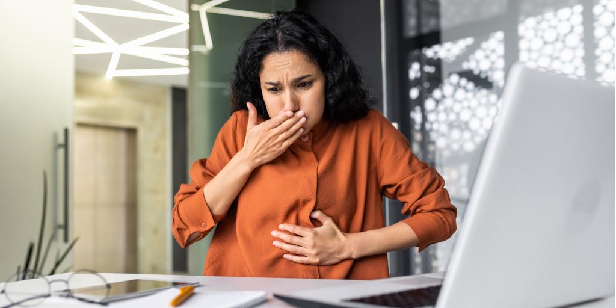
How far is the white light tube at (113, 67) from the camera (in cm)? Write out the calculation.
Edges: (117, 52), (108, 79)
Actual span across the line of sight ≈ 35.5 cm
Apparent span = √((117 − 108)² + (79 − 52)²) = 28 px
Focal length ≈ 550 px
Depth = focal length × actual span / apparent span = 550 × 35.5 / 28 = 697.3 cm
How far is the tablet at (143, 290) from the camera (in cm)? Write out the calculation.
Edges: (71, 294), (200, 285)
Actual span across the line of sight ≈ 19.4 cm
Apparent span = √((200 − 71)² + (294 − 285)²) = 129 px
Depth = focal length × actual span / apparent span = 550 × 19.4 / 129 = 82.7 cm
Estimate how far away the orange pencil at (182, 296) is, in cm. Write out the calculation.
Edges: (169, 306), (193, 285)
Actual span across the line of sight ≈ 4.1 cm
Apparent span = √((193 − 169)² + (306 − 285)²) = 32 px
Depth = focal length × actual span / apparent span = 550 × 4.1 / 32 = 70.5 cm
